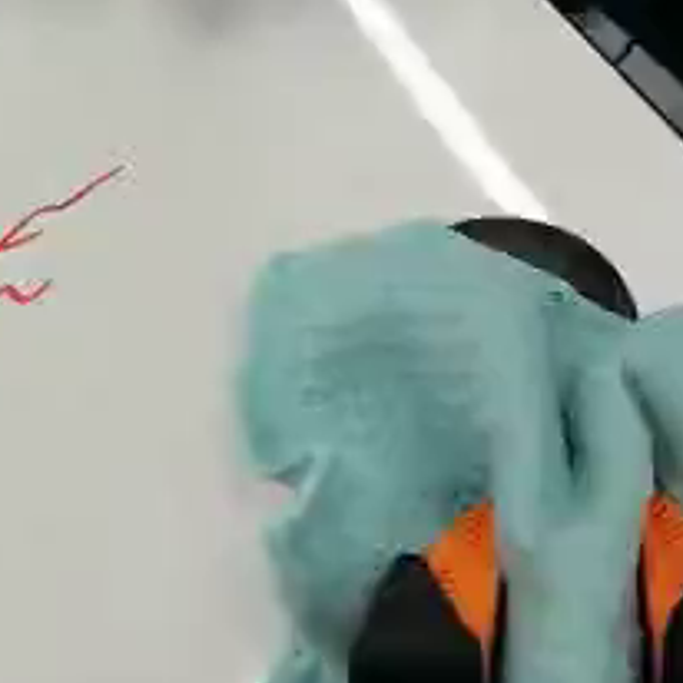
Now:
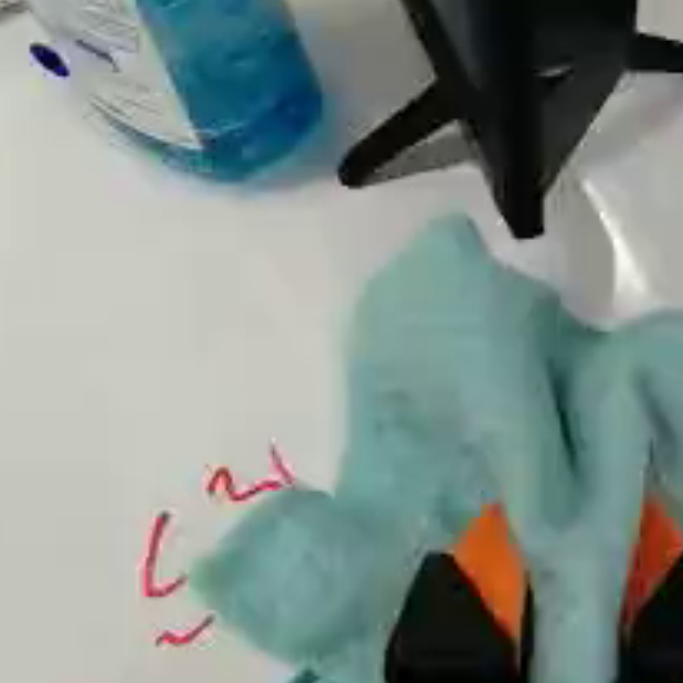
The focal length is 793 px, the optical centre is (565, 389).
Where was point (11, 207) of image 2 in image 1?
out of view
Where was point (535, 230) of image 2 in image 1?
out of view
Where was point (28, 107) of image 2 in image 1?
out of view
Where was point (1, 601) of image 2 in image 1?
out of view
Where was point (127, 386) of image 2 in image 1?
out of view
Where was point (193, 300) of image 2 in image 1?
out of view
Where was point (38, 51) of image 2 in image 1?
out of view
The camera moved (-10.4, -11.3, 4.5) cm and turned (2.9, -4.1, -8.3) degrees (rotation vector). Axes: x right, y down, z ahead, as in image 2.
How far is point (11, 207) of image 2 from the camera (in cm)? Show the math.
Match in image 1: out of view, so can't triangulate
Depth by eye ≈ 29.2 cm
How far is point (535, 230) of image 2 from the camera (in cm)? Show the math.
Match in image 1: out of view, so can't triangulate
Depth by eye ≈ 23.1 cm
